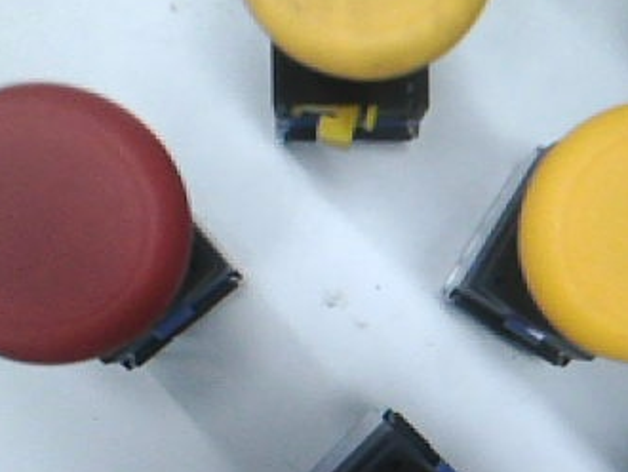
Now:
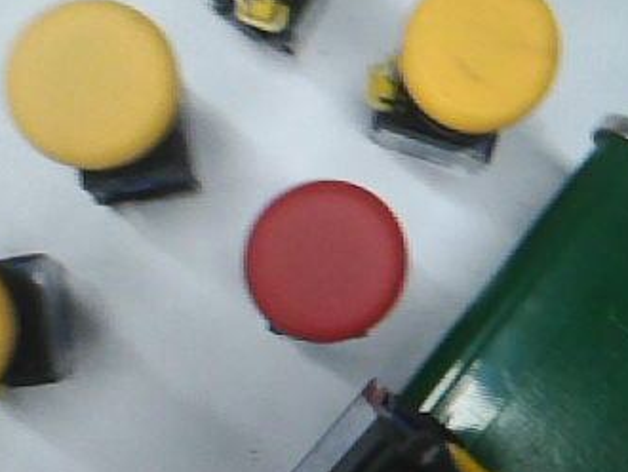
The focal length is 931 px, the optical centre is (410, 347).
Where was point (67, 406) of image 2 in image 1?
[391, 191]
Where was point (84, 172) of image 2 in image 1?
out of view
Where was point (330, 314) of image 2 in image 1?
out of view
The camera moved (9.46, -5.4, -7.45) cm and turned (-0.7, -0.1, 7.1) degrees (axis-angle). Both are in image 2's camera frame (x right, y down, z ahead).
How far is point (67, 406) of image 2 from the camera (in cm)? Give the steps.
In image 1: (391, 191)
Lens distortion: small
With the camera's turn undone = (391, 191) rotated by (0.7, 0.1, -7.1) degrees = (373, 183)
Parallax in x = 373 - 67 = 306 px
Pixels from centre = 373 - 410 = -37 px
Depth = (focal length * move right - pixels from centre * move ahead) / parallax = (931 * 9.46 - (-37) * (-7.45)) / 306 = (8807.26 - 275.65) / 306 = 8531.61 / 306 = 27.9 cm
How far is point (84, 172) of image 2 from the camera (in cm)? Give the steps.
In image 1: out of view, so can't triangulate
Estimated depth ≈ 24.4 cm
